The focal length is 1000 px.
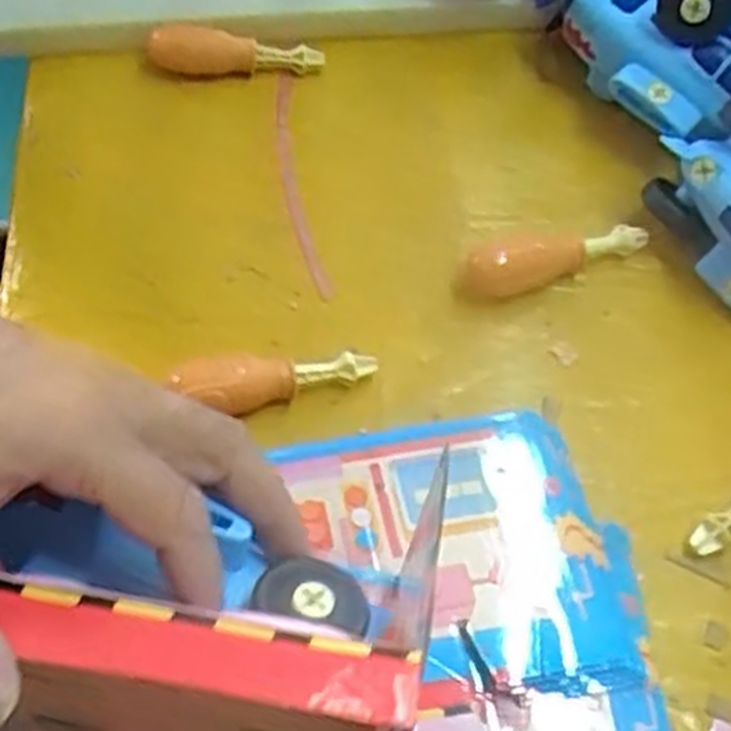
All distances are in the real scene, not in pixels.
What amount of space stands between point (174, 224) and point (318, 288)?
8.1 cm

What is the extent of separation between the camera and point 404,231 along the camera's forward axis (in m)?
0.513

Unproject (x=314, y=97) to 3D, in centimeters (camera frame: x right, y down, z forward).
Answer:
(-2.9, -15.0, 55.6)

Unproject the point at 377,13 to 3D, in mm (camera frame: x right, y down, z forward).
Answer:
(7, -201, 570)

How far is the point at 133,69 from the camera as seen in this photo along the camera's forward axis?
554 mm

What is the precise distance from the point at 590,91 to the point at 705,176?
4.02 inches

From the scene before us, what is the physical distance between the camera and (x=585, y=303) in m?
0.497

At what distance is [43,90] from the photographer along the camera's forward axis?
1.777 feet

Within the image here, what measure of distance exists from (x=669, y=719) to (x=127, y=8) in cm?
44.8

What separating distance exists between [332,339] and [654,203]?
0.179m

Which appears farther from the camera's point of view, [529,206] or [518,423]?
[529,206]

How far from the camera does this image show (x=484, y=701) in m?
0.388

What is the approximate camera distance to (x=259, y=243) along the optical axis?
1.626 feet

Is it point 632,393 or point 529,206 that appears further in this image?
point 529,206

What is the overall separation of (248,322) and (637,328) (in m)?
0.187

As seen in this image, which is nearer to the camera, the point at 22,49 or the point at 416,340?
the point at 416,340

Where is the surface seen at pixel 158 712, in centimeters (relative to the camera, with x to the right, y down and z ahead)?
(-6.9, 11.5, 32.8)

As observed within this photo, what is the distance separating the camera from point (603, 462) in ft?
1.496

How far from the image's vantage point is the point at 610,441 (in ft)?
1.514

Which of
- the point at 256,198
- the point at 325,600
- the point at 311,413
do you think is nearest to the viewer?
the point at 325,600

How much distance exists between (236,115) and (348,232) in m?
0.101

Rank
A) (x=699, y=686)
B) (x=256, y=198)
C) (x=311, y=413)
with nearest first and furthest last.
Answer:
1. (x=699, y=686)
2. (x=311, y=413)
3. (x=256, y=198)

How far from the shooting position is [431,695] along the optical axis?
0.381 metres
